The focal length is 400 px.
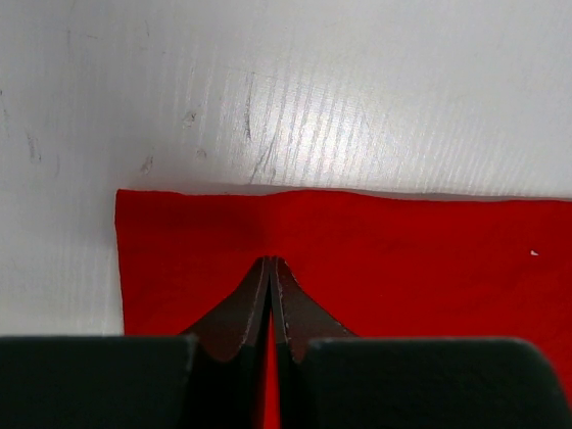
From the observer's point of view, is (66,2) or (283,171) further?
(283,171)

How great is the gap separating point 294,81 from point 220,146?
3.5 cm

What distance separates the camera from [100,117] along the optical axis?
0.129m

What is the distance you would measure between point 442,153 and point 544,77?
1.94 inches

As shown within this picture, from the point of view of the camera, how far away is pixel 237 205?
151 millimetres

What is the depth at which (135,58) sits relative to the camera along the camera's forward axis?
125mm

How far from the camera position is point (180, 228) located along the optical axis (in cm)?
14.9

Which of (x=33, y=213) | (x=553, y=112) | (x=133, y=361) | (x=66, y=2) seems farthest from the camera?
(x=553, y=112)

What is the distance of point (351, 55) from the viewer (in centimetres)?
14.0

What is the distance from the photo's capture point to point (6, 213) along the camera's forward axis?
13.4cm

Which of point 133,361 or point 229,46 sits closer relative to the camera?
point 133,361

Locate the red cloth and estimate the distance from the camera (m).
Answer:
[435,264], 0.185 m

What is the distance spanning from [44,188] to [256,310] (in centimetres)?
9.2

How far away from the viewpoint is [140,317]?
0.529 feet

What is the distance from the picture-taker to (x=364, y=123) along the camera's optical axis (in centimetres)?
15.1

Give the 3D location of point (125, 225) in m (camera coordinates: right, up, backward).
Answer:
(-0.059, -0.004, -0.144)

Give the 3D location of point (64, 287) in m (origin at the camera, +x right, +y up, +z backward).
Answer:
(-0.085, -0.028, -0.150)
